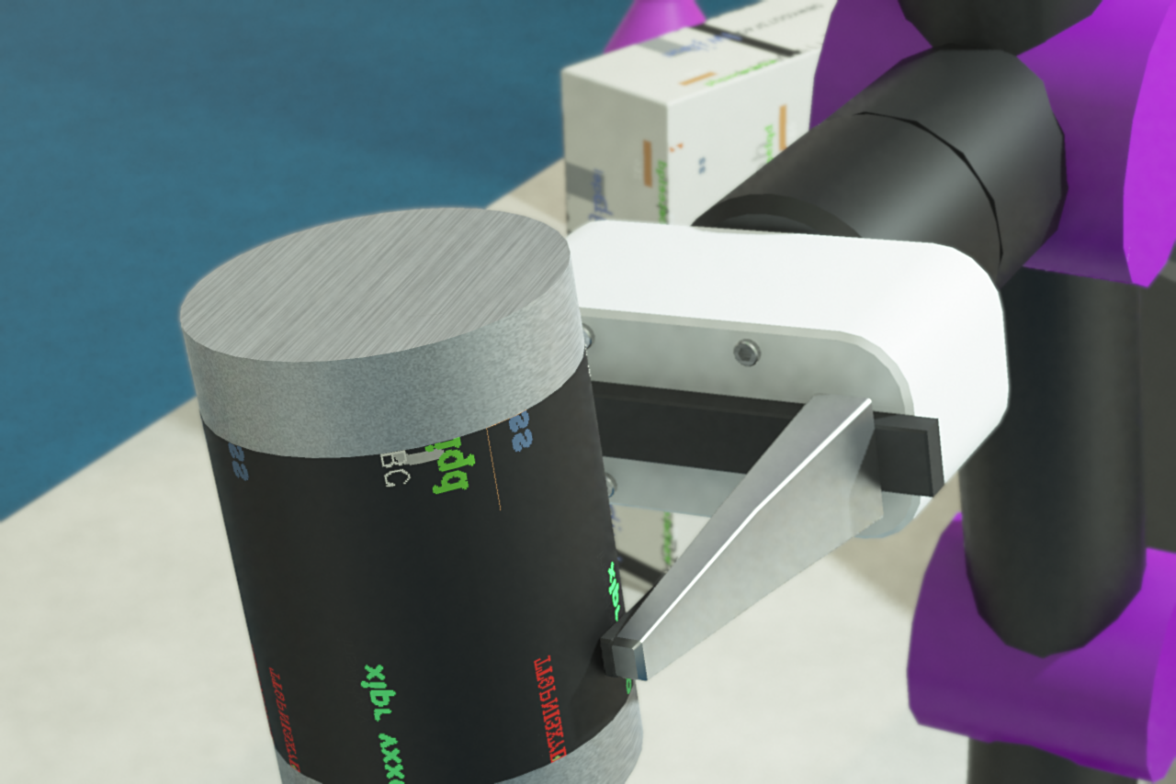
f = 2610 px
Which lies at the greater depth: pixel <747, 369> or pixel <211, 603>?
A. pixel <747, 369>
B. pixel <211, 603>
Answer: B
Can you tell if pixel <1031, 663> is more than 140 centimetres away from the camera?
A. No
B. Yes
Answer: A
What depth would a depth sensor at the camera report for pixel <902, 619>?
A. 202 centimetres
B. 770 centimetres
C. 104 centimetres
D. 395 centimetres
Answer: C
